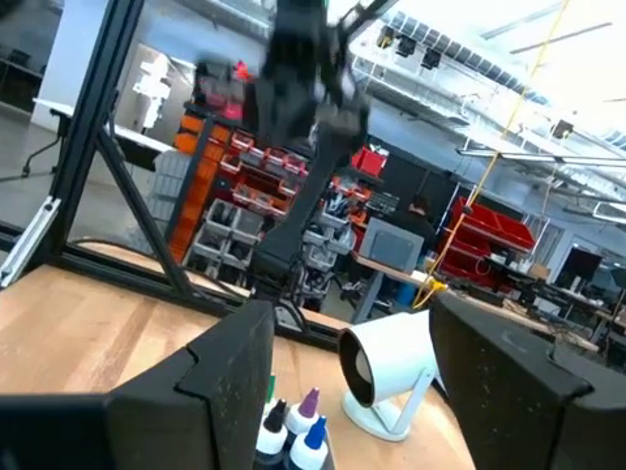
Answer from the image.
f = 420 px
Q: Compute the lateral displacement of the bottle located at 271,431 from the center of the fingertips.
A: 42 mm to the left
Q: From the hand camera, give the bottle located at 271,431's vertical offset from the gripper centerline.
A: 198 mm down
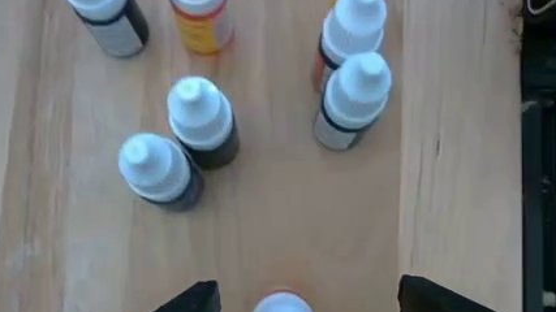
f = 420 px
Q: Compute the lateral displacement of the dark food coloring bottle located at 202,118 from the center of the fingertips.
A: 27 mm to the left
Q: From the hand camera, give the dark food coloring bottle located at 202,118's vertical offset from the gripper centerline.
A: 42 mm up
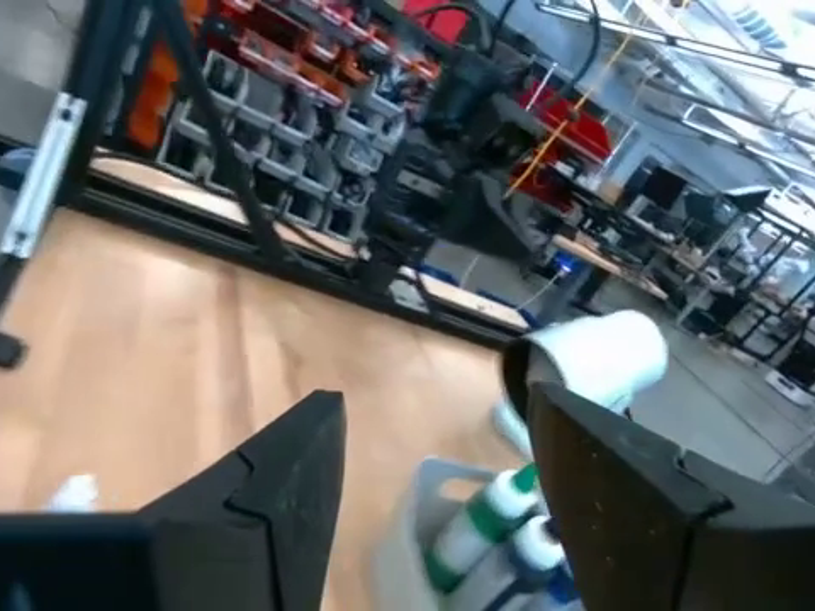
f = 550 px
Q: Compute the lateral displacement of the bottle located at 491,516 from the center of the fingertips.
A: 55 mm to the right
Q: From the hand camera, give the bottle located at 491,516's vertical offset from the gripper centerline.
A: 188 mm down
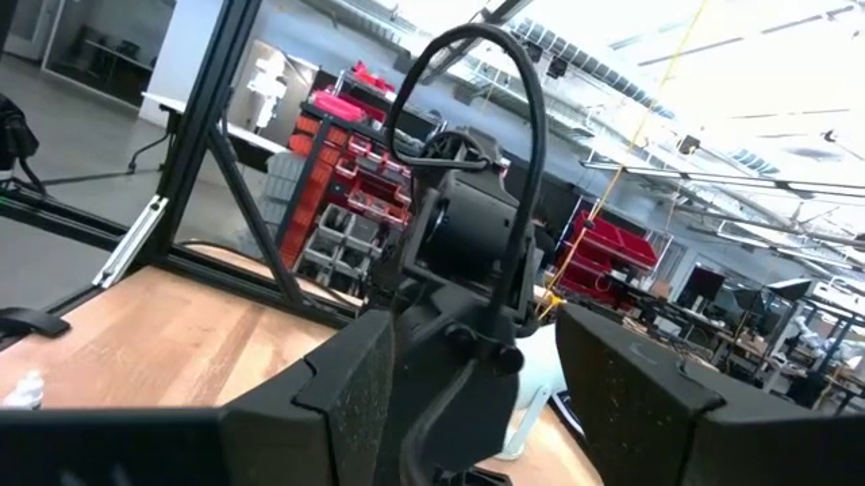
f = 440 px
Q: Compute the lateral displacement of the bottle located at 25,397 from the center of the fingertips.
A: 299 mm to the left
Q: From the hand camera, give the bottle located at 25,397's vertical offset from the gripper centerline.
A: 152 mm down
